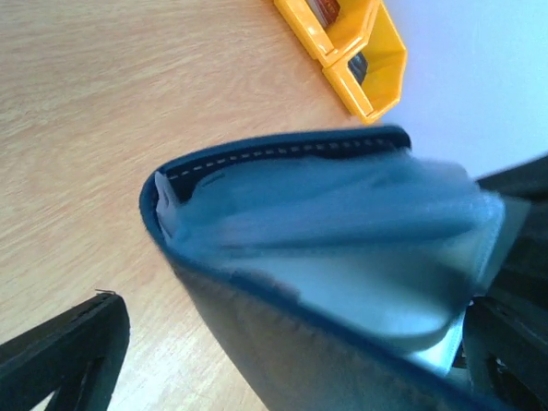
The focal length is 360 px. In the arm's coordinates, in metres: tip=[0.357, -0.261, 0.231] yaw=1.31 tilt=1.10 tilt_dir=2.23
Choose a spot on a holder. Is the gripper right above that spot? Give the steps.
Holder: at (314, 246)
Where the gripper would land: (36, 309)
Offset right in the image ≈ -0.021 m, after correcting for the viewing angle (in raw pixels, the point is right of the landing spot)
Offset up in the image ≈ 0.013 m
Image right, in the arm's axes = (cos(yaw), sin(yaw)) = (cos(1.31), sin(1.31)) = (0.258, 0.966)
Image up, in the arm's axes = (-sin(yaw), cos(yaw)) = (-0.966, 0.258)
Move = offset right · image right + offset up · image up = -0.021 · (0.258, 0.966) + 0.013 · (-0.966, 0.258) = (-0.018, -0.017) m
New position = tip + move = (0.357, -0.261) + (-0.018, -0.017) = (0.339, -0.278) m
Length of the move = √((-0.018)² + (-0.017)²) = 0.025 m
Lined up (within 0.02 m)? 0.025 ≥ 0.02, so no
